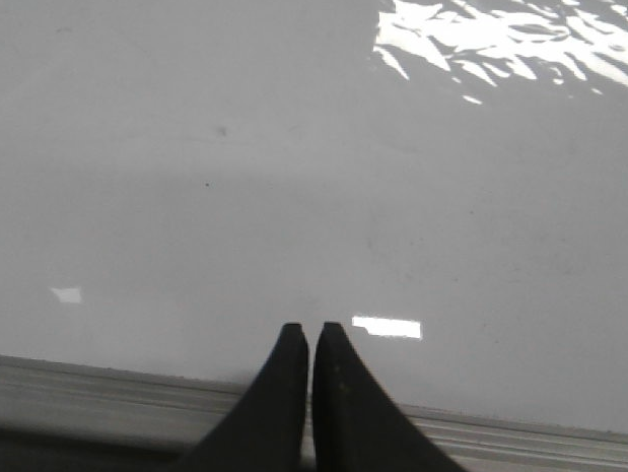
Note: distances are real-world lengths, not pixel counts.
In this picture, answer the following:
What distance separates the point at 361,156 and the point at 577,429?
3.86 inches

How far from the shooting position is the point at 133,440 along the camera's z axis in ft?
0.449

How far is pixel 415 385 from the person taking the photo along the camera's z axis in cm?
14.2

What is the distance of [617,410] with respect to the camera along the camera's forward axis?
141 millimetres

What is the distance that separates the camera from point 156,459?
13.7 centimetres

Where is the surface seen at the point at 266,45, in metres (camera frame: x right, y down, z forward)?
(-0.015, -0.062, 0.160)

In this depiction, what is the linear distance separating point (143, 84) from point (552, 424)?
6.17 inches

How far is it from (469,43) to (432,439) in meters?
0.124

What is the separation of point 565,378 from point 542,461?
2.4 centimetres

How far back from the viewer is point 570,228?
15.4 centimetres

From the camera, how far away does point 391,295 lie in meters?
0.148

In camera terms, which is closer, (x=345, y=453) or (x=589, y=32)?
(x=345, y=453)

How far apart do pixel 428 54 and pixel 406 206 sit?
5.3 cm

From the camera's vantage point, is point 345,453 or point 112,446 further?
point 112,446

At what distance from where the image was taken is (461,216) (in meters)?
0.153

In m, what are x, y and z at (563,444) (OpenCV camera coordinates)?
(0.069, 0.057, 0.141)

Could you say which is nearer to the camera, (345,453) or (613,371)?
(345,453)

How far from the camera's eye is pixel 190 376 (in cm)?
14.3

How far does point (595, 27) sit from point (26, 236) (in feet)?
0.639

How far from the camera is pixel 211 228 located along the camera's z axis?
5.95 inches

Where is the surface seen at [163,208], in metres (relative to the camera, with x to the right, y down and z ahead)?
(-0.046, -0.008, 0.152)
